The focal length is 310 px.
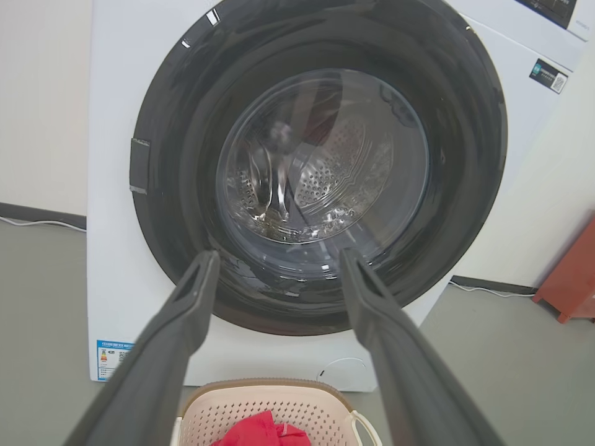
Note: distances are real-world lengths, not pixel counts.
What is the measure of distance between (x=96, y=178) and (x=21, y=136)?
0.703 metres

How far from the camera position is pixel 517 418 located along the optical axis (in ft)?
2.208

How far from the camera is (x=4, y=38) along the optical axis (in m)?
0.648

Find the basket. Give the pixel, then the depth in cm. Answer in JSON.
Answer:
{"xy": [271, 402], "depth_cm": 48.5}

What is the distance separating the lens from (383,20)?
308 millimetres

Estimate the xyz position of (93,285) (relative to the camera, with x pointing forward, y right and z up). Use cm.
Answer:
(40.7, -28.8, -8.9)

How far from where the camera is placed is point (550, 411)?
0.717m

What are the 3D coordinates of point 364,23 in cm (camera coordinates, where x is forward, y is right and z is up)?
(30.7, 7.0, 20.8)

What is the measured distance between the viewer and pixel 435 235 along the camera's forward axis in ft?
1.457

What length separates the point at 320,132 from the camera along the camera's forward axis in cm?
40.7

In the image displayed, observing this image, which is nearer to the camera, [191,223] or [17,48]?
[191,223]

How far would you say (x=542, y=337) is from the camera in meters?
0.981

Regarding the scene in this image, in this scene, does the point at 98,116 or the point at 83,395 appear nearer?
the point at 98,116

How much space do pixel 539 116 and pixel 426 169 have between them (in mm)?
174

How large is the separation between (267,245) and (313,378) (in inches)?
12.11

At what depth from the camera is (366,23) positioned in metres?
0.307

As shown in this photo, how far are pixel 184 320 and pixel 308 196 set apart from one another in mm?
387

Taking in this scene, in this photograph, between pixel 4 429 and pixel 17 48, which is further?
pixel 17 48
